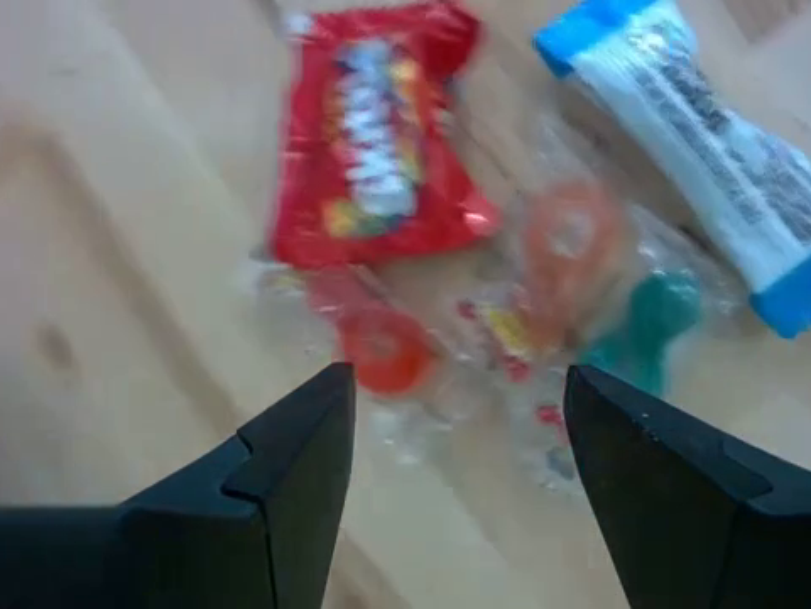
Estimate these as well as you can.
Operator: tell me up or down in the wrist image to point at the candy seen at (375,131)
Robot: up
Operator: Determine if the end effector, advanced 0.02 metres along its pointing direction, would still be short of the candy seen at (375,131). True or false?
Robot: true
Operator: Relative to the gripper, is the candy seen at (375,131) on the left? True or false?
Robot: true
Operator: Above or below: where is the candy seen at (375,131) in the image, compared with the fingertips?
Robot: above
